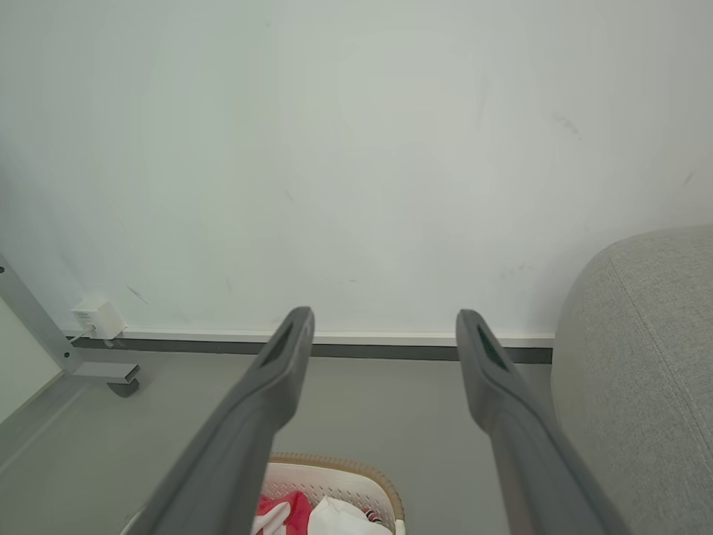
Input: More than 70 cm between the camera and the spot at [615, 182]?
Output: no
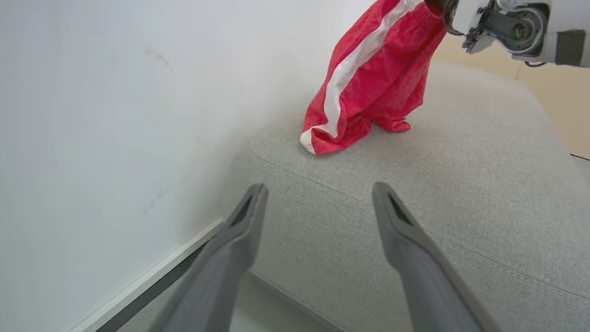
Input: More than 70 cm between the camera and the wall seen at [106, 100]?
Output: no
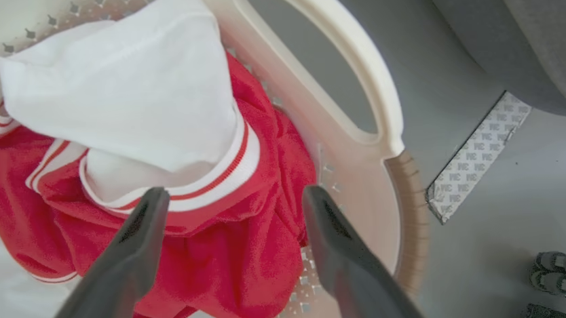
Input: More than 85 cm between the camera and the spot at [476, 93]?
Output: no
